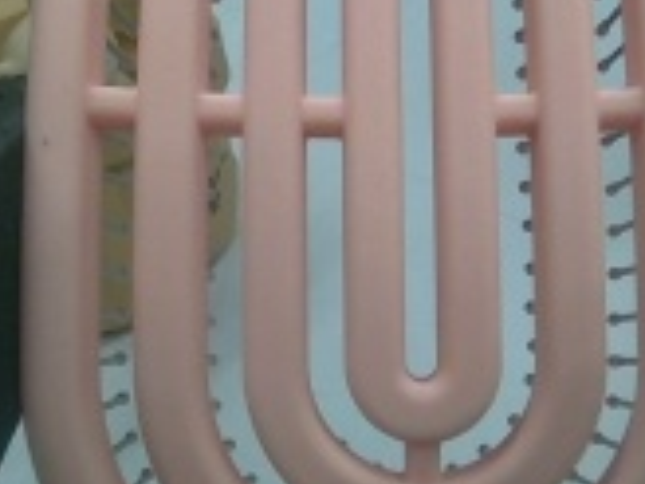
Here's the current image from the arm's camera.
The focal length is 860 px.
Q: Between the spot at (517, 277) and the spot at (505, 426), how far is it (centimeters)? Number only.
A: 6.2
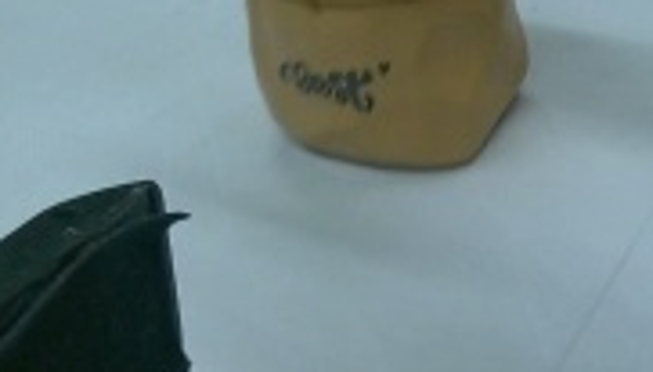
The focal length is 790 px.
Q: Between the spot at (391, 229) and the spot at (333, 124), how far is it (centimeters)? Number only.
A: 3.6
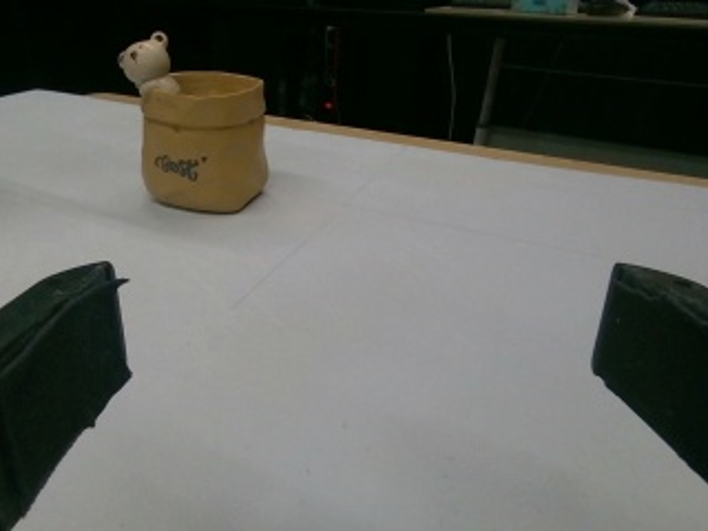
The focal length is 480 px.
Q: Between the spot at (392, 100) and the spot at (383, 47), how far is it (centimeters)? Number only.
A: 20.0
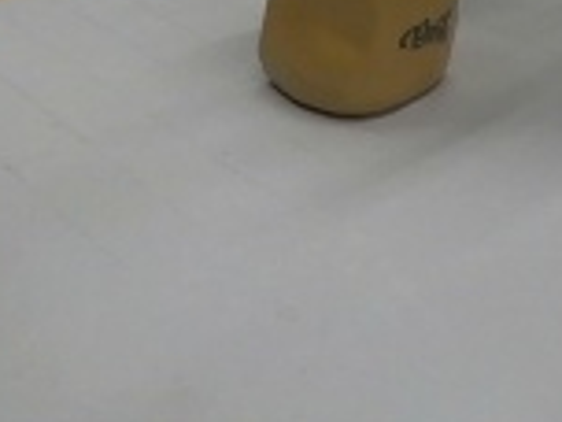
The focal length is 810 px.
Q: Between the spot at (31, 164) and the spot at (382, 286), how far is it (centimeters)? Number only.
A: 13.6
